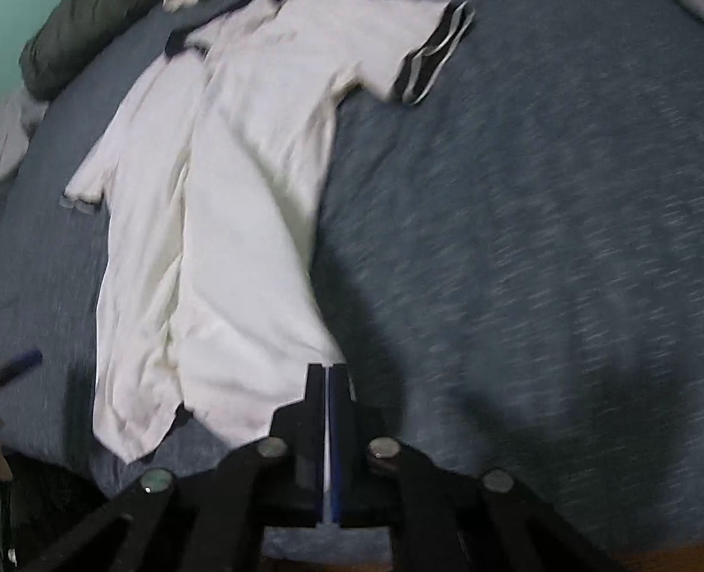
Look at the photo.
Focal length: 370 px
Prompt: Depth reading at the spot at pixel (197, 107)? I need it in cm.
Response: 40.9 centimetres

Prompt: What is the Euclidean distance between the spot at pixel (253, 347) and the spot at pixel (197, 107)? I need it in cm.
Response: 33.9 centimetres

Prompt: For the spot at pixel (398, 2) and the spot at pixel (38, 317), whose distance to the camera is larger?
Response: the spot at pixel (38, 317)

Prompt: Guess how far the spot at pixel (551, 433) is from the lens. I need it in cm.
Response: 17.9 centimetres

